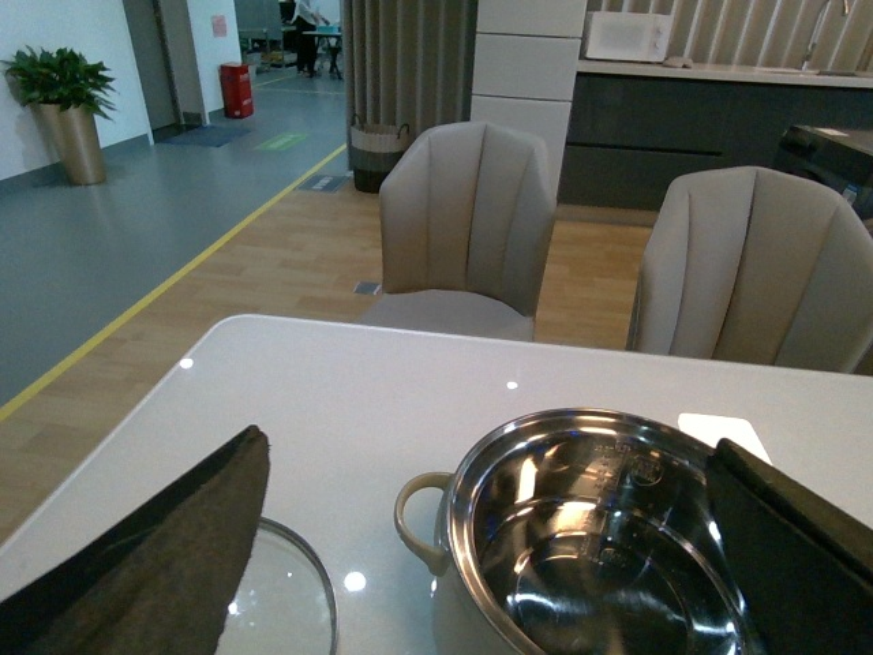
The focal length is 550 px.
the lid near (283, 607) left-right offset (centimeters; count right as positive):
-13.3
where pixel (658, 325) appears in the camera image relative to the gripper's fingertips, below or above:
above
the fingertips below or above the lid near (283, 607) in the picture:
above
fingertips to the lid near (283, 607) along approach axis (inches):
7.6
